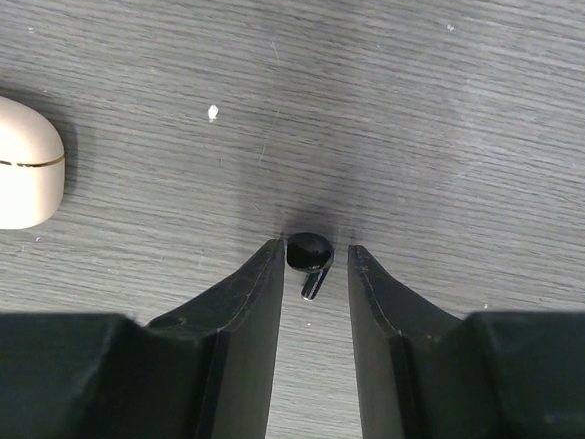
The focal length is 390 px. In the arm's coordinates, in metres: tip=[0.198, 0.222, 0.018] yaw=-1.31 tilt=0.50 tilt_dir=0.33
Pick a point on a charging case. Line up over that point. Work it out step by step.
Charging case: pixel (32, 151)
Going straight down, the gripper lands at: (314, 255)
Error right in the image ≈ -0.088 m
Error up in the image ≈ 0.043 m
Image right, in the arm's axes = (cos(yaw), sin(yaw)) = (cos(-1.31), sin(-1.31)) = (0.258, -0.966)
Image up, in the arm's axes = (-sin(yaw), cos(yaw)) = (0.966, 0.258)
Move = error right · image right + error up · image up = -0.088 · (0.258, -0.966) + 0.043 · (0.966, 0.258) = (0.019, 0.096) m
Goal = tip + move = (0.198, 0.222) + (0.019, 0.096) = (0.217, 0.318) m
Distance to move = √(0.019² + 0.096²) = 0.098 m
Lined up before moving (within 0.02 m)? 0.098 ≥ 0.02, so no
